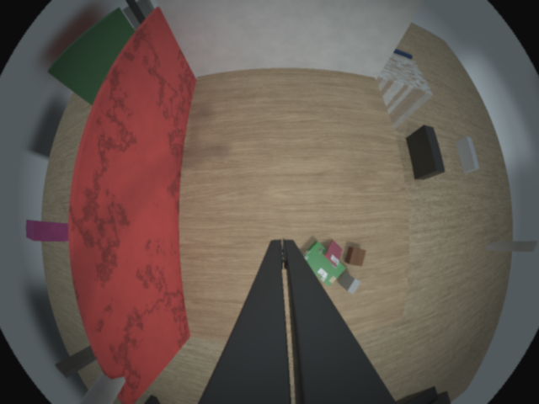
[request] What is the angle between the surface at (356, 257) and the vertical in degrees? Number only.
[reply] 90
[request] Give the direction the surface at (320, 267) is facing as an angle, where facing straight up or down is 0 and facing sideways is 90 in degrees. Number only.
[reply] 0
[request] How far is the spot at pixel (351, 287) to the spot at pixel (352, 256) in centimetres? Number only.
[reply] 8.9
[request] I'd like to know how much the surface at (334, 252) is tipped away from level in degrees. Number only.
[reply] 46
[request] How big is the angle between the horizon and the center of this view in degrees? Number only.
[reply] 82
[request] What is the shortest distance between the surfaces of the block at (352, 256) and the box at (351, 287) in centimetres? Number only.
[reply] 3.0
